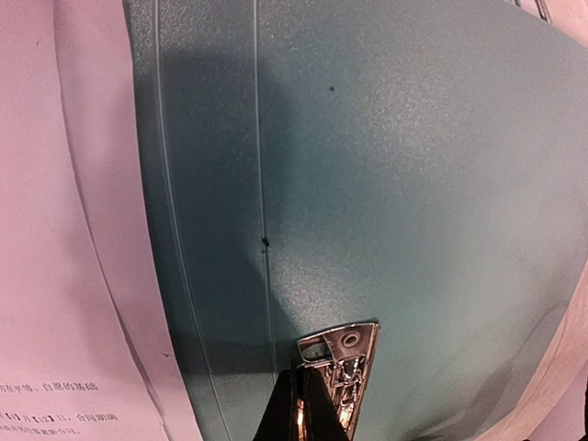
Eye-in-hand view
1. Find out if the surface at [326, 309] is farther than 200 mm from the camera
Nope.
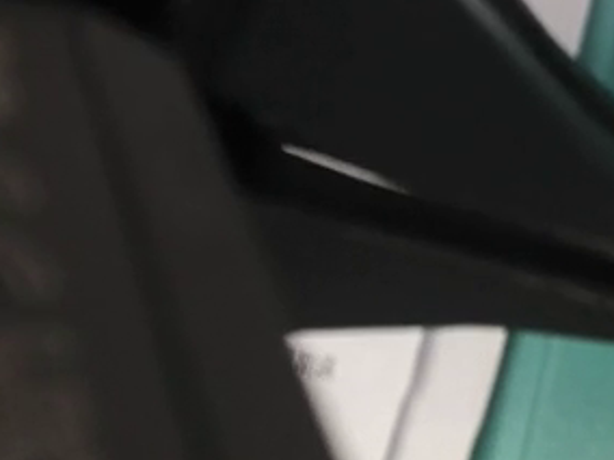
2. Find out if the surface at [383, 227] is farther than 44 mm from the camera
Yep.
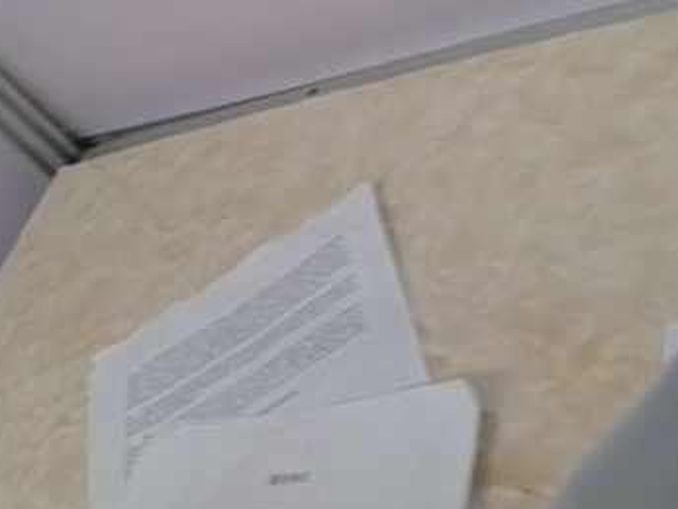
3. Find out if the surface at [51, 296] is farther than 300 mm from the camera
Yep.
